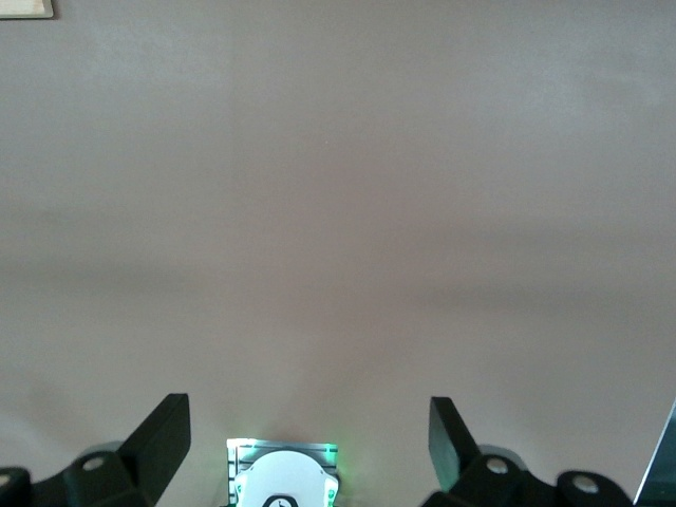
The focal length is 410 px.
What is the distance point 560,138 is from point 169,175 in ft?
1.80

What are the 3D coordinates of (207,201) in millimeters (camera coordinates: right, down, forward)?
(-192, -78, 588)

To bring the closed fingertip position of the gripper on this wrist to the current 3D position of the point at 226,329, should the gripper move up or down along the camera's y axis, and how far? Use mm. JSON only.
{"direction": "down", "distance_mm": 59}

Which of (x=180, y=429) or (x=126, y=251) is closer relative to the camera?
(x=180, y=429)

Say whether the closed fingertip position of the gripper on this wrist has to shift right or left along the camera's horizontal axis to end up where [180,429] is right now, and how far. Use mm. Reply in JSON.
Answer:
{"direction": "left", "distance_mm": 46}

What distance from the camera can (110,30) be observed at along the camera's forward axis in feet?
1.70

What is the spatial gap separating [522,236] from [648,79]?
10.12 inches

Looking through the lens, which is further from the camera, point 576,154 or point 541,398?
point 541,398

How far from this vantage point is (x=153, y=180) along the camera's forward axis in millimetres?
579

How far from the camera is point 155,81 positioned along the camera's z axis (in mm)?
537

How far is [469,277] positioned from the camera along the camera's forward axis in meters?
0.63

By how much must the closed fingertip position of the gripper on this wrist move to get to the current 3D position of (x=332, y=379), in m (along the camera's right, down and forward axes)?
(-0.003, 0.149, 0.522)

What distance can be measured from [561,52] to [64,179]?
2.300 ft

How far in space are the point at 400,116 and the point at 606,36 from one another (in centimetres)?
28.1

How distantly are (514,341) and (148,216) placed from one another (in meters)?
0.60

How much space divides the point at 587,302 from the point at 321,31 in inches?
22.28

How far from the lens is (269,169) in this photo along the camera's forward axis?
57.5cm

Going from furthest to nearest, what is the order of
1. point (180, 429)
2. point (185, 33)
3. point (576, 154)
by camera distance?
point (576, 154), point (185, 33), point (180, 429)

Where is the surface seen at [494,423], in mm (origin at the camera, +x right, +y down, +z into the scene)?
(272, 296, 716)

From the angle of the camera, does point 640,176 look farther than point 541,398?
No

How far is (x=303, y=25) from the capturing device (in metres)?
0.52

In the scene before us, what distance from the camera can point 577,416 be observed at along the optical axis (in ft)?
2.34

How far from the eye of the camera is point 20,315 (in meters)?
0.64

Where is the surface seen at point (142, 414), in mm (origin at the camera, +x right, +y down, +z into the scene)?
(-347, 278, 708)

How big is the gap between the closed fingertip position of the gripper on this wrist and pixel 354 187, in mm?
449

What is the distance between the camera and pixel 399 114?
55.3 cm

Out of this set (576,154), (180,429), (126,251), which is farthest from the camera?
(126,251)
